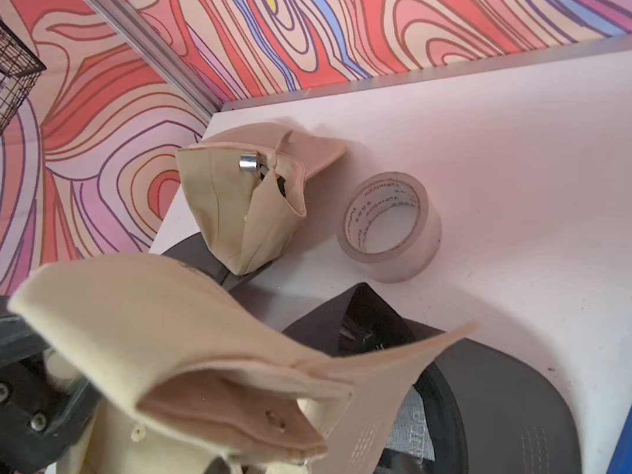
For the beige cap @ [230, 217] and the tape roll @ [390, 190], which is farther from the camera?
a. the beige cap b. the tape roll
a.
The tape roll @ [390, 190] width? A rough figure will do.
4 inches
